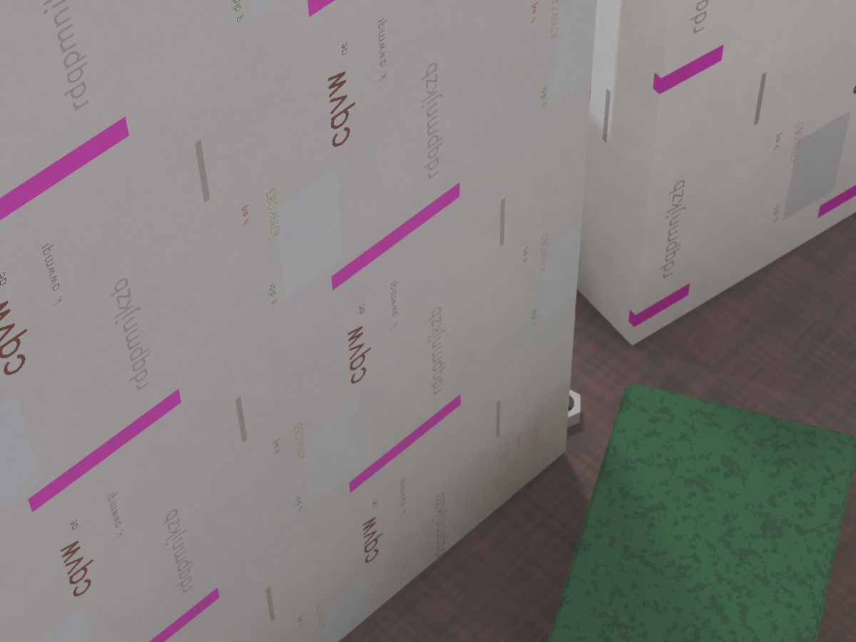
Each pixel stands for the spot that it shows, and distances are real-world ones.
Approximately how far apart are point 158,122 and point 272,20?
0.025 m

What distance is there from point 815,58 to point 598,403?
0.107 metres

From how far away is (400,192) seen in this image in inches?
15.10

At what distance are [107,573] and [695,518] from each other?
0.146 metres

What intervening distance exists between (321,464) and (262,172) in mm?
98

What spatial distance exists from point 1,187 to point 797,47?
0.249 metres

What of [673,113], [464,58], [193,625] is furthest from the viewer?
[673,113]

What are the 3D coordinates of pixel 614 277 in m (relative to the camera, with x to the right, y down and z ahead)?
(0.050, -0.012, 0.531)

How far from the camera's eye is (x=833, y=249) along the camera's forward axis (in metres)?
0.562

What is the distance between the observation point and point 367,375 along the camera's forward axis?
1.370 ft

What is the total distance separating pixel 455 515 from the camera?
0.494 metres

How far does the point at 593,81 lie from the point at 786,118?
0.181 feet

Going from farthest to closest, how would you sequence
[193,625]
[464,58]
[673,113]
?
[673,113] > [193,625] > [464,58]

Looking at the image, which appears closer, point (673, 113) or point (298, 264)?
point (298, 264)

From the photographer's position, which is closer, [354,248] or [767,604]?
[354,248]

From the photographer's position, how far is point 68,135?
0.303 metres

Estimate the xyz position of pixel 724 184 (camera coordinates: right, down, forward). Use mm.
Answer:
(76, -35, 512)

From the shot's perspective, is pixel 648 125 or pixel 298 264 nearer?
pixel 298 264

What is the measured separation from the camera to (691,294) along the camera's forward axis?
543 mm

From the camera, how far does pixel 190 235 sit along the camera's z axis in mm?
342

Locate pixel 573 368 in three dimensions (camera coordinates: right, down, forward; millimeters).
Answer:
(39, 13, 538)

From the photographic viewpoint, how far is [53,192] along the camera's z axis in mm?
308

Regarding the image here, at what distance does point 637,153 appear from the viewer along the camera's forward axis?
1.599 ft
